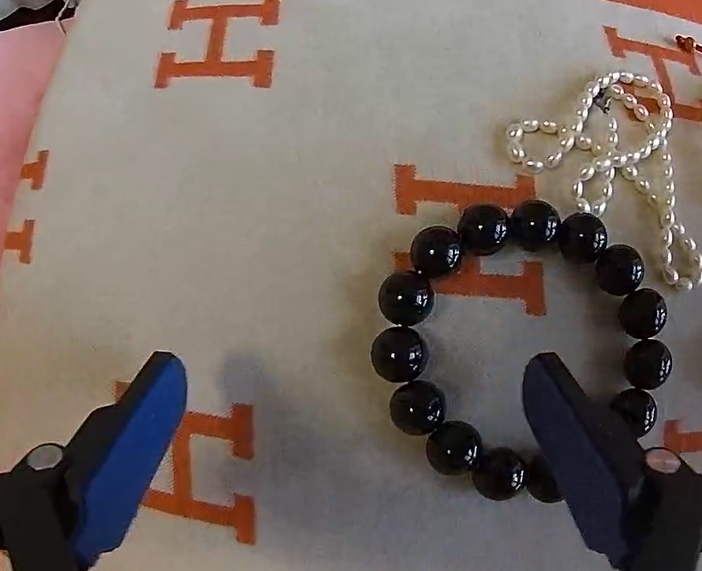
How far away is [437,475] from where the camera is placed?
0.131 metres

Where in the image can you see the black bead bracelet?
[521, 356]

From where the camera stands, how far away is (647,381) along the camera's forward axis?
12.2cm

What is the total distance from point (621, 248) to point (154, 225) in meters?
0.146

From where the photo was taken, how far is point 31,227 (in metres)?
0.150

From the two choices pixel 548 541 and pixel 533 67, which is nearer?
pixel 548 541

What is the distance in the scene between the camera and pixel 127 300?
5.67 inches

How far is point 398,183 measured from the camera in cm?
14.6

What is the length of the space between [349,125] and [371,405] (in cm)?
8.7

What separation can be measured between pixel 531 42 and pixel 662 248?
0.087 metres

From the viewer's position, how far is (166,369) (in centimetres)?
10.5

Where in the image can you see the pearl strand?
(613, 162)

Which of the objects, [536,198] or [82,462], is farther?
[536,198]

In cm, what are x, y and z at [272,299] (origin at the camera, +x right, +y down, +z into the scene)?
(-2.3, 0.4, 14.2)

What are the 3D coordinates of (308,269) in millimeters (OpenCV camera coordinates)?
(-12, -5, 143)

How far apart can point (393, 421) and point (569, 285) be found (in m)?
0.067

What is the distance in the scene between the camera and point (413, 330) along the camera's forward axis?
0.131 m

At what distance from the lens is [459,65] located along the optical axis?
0.152 metres

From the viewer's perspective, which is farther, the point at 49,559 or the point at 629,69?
the point at 629,69
